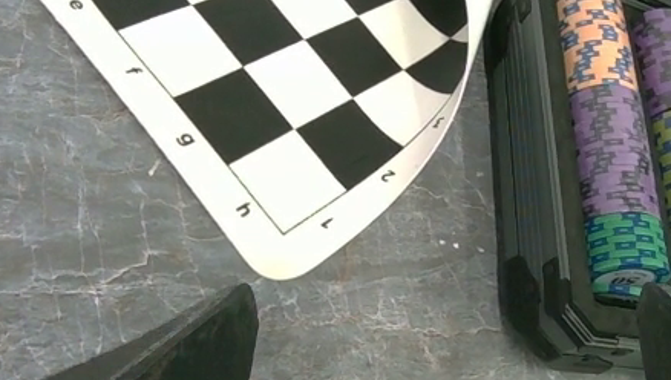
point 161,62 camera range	30.3 cm
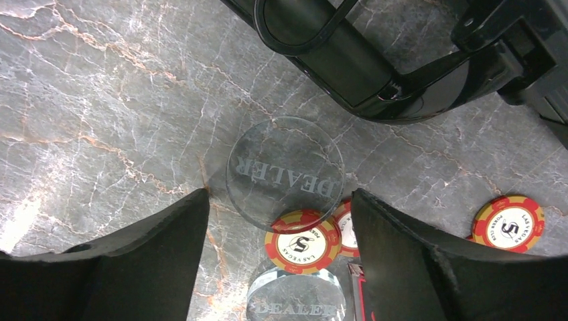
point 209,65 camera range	12.9 cm
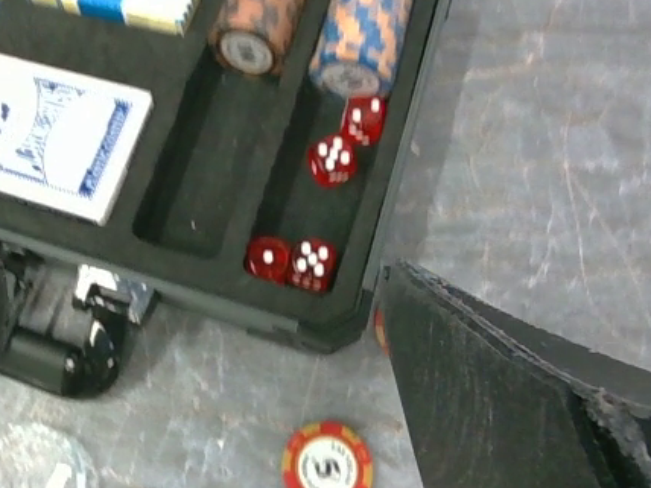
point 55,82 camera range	29.4 cm
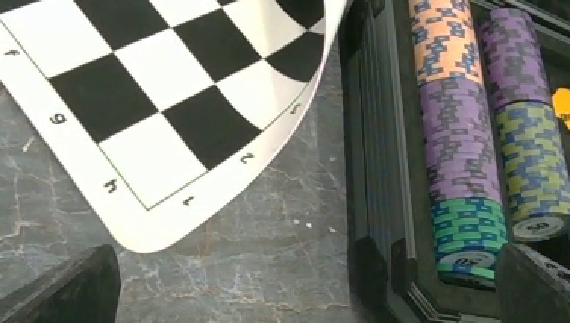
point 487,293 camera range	29.5 cm
